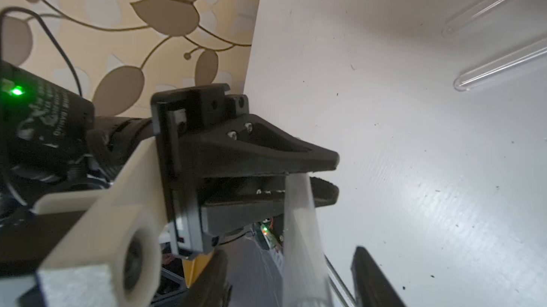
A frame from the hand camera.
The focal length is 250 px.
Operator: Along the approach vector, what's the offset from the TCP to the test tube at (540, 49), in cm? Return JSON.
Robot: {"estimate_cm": 12.0}
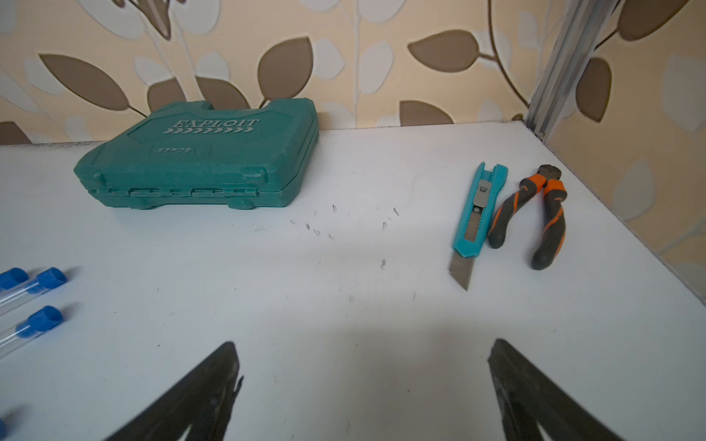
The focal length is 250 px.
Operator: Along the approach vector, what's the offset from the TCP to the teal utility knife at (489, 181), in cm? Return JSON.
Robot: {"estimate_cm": 22.0}
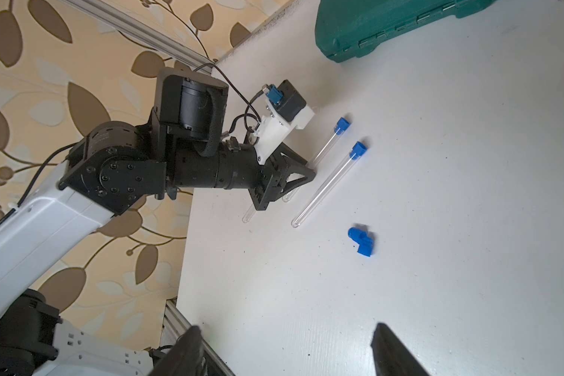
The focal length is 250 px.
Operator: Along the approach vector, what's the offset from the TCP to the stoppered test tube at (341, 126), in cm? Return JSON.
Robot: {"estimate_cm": 30.0}
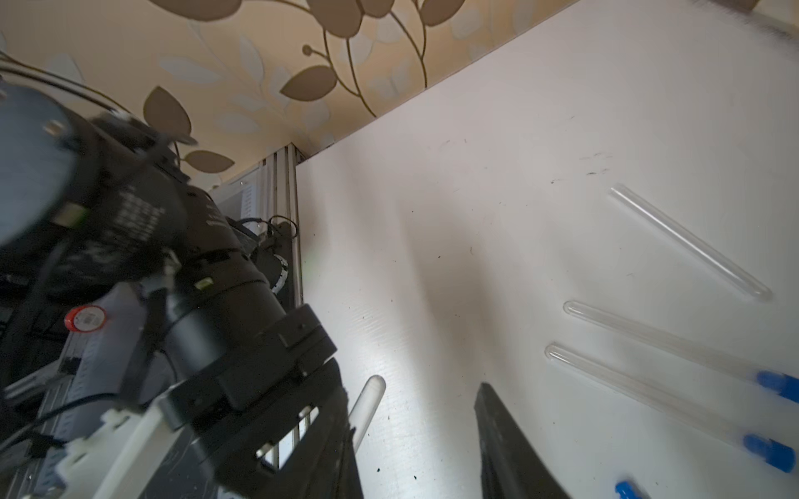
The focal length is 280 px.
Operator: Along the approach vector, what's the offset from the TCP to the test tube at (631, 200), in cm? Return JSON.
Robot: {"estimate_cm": 23.1}
